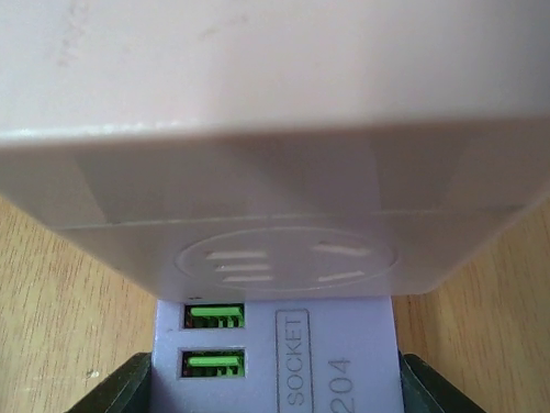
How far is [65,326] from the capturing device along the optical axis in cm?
11.8

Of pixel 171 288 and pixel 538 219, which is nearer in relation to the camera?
pixel 171 288

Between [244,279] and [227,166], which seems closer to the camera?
[227,166]

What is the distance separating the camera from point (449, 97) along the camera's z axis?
0.03 meters

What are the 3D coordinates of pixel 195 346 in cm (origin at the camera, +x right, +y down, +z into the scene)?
(-1.5, 2.7, 8.3)

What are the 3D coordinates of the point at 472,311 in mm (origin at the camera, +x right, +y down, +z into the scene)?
(55, 29, 119)

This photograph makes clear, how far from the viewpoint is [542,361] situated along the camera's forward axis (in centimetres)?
11.3

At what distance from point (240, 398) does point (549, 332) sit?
9.0cm

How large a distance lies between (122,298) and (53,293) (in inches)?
0.81

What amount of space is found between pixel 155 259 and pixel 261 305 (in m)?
0.03

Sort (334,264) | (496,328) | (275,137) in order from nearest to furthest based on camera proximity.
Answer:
1. (275,137)
2. (334,264)
3. (496,328)

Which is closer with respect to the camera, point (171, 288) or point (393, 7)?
point (393, 7)

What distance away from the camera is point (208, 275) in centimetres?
6.7

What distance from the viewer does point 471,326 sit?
117 millimetres

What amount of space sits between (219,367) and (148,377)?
1.3 cm

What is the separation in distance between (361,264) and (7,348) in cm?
10.5

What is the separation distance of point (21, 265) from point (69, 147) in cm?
11.3

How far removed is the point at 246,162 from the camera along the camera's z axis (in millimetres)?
35

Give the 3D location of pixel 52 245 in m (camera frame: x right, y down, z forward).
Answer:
(-0.068, 0.012, 0.129)

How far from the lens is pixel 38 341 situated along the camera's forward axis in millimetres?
116

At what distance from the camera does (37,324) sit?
0.388 feet

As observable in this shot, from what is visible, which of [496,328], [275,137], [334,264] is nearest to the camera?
[275,137]

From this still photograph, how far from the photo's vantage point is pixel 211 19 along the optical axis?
3.5 cm
